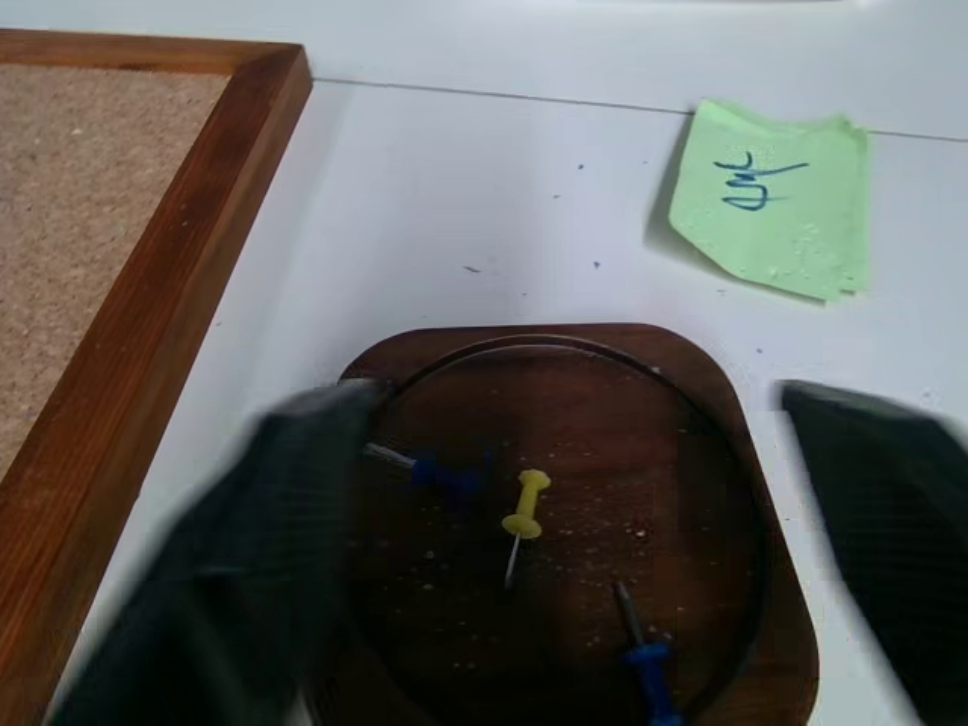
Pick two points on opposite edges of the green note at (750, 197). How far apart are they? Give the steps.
True span: about 7.3 cm
Opposite edges: (676, 188), (865, 212)
Span in the image = sqrt((865 - 676)^2 + (212 - 188)^2) = 191 px
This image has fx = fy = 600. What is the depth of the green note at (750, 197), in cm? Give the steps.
Depth = focal length * true span / span in the image = 600 * 7.3 / 191 = 22.9 cm
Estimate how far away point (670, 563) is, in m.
0.139
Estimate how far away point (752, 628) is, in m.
0.129
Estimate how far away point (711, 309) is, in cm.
19.7
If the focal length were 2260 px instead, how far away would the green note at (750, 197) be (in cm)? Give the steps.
Depth = focal length * true span / span in the image = 2260 * 7.3 / 191 = 86.4 cm
